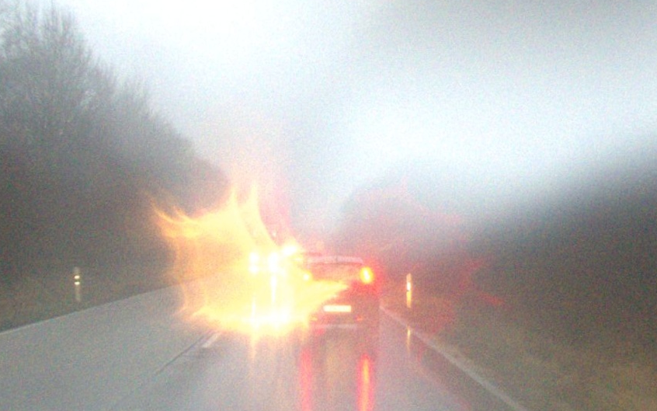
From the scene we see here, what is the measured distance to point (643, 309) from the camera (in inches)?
1048

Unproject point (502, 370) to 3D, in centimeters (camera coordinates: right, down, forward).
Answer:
(228, 206, 1630)

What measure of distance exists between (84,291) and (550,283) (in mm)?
12739

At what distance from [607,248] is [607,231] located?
432mm

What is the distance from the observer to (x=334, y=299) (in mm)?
23182

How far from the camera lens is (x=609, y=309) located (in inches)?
1134

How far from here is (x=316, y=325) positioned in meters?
23.2

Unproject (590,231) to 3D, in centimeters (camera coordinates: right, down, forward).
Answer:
(628, 59, 2993)

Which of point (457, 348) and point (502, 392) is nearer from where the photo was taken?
point (502, 392)

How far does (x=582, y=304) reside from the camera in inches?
1181

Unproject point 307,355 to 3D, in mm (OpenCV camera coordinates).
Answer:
(-389, 2653, 23177)

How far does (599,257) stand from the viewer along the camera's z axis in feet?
99.1

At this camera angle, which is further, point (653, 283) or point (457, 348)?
point (653, 283)

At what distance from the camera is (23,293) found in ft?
130

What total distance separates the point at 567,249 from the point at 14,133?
2436 cm

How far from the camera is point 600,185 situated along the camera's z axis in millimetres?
33323

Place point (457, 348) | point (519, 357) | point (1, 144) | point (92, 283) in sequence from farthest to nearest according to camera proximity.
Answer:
point (1, 144) > point (92, 283) > point (457, 348) > point (519, 357)

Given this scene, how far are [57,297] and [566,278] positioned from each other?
63.5ft

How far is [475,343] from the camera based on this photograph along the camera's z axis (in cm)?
2052

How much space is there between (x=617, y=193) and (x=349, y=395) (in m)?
12.9

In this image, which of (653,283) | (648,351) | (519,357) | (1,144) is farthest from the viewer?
(1,144)

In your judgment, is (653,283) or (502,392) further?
(653,283)

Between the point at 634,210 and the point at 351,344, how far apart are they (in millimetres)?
13102
